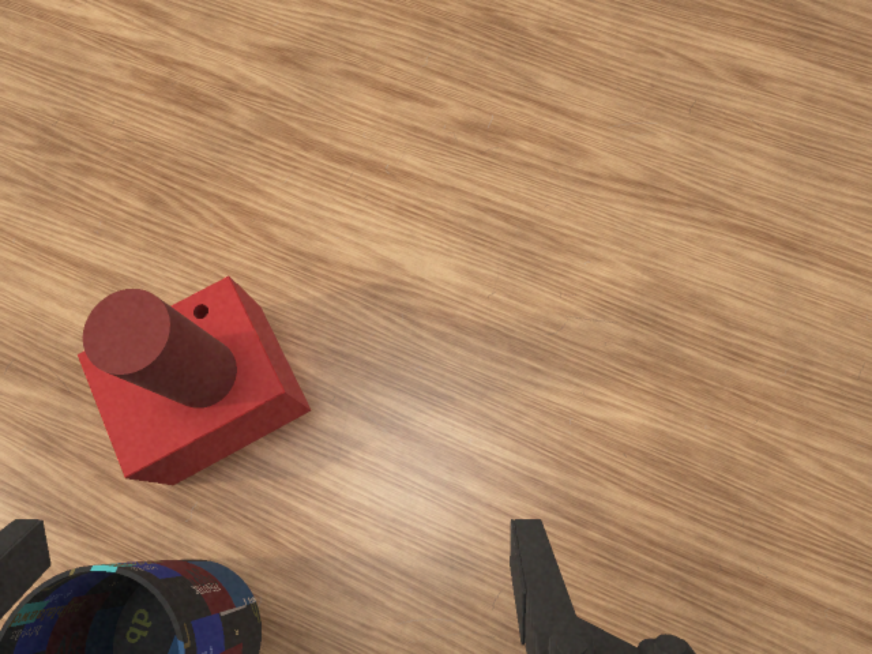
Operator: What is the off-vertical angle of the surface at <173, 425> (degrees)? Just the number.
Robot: 90
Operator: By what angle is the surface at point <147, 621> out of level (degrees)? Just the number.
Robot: 0
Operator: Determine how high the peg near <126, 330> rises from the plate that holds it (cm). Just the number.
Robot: 6.0
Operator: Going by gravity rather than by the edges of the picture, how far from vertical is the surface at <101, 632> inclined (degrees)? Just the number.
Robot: 2
